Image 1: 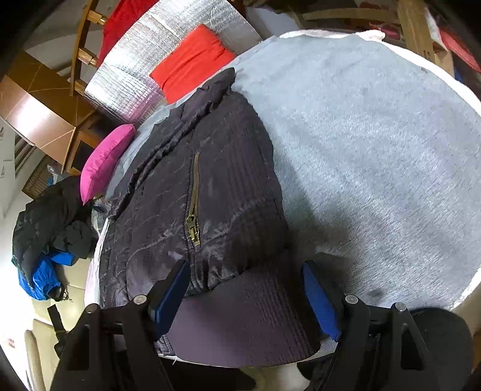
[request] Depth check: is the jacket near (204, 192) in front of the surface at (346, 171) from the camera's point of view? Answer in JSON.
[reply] {"answer": false}
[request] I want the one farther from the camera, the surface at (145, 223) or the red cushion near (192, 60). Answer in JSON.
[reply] {"answer": "red cushion near (192, 60)"}
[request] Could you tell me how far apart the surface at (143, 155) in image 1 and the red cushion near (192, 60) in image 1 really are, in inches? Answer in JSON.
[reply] {"answer_in": 26}
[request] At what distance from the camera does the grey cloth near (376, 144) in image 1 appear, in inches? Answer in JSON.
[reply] {"answer_in": 5}
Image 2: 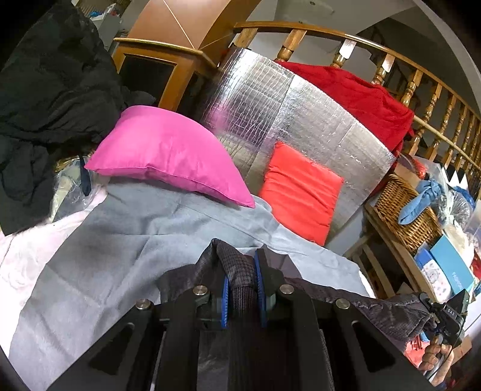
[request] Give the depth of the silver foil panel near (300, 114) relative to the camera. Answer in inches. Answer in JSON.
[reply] {"answer_in": 29}
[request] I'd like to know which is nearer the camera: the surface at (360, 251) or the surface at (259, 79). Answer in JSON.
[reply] {"answer": "surface at (259, 79)"}
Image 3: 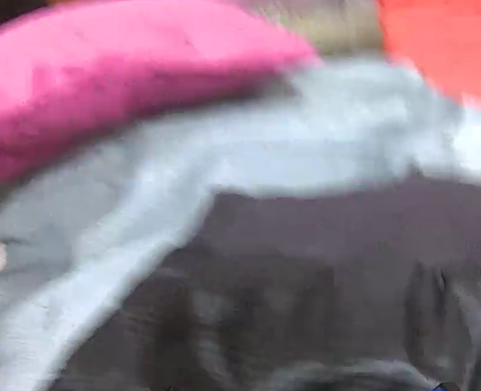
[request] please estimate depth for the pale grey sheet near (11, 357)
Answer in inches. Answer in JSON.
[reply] {"answer_in": 10}
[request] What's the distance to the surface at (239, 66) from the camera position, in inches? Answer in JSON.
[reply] {"answer_in": 11}
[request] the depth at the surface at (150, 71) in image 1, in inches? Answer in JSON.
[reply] {"answer_in": 29}
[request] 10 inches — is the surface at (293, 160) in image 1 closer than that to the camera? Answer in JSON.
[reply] {"answer": true}
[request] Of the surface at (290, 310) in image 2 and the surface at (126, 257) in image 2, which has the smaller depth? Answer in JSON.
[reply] {"answer": "surface at (290, 310) in image 2"}
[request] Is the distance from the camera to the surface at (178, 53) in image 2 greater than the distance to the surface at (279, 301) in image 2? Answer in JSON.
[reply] {"answer": true}
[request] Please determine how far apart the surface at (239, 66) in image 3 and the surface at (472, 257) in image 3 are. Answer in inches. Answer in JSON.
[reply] {"answer_in": 8}
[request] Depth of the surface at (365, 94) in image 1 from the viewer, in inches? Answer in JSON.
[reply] {"answer_in": 6}
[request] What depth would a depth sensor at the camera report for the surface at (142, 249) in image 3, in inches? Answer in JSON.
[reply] {"answer_in": 12}
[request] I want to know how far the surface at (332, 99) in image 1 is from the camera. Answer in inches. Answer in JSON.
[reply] {"answer_in": 6}
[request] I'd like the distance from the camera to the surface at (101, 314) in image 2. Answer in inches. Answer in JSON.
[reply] {"answer_in": 7}
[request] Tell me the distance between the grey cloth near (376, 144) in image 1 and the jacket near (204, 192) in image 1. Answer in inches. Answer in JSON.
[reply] {"answer_in": 7}
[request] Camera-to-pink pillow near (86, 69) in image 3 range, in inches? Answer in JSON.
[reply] {"answer_in": 10}
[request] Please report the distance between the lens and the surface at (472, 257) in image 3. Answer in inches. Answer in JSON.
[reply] {"answer_in": 7}
